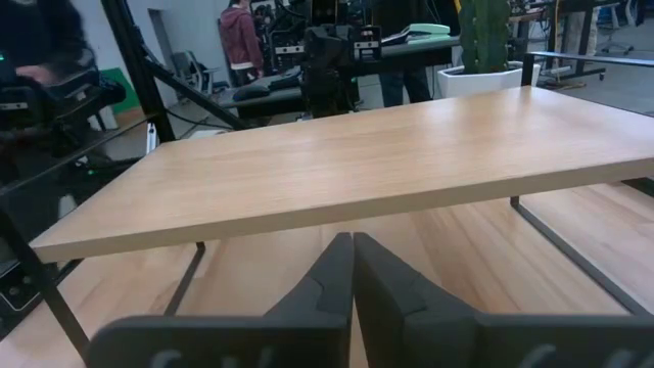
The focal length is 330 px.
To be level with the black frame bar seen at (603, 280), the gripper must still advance 5.3 in.
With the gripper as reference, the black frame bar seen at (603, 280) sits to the right.
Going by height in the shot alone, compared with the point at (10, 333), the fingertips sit higher.
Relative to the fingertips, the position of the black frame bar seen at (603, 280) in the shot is lower.
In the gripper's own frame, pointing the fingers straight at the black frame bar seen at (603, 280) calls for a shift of 8.8 in right and 4.5 in down.
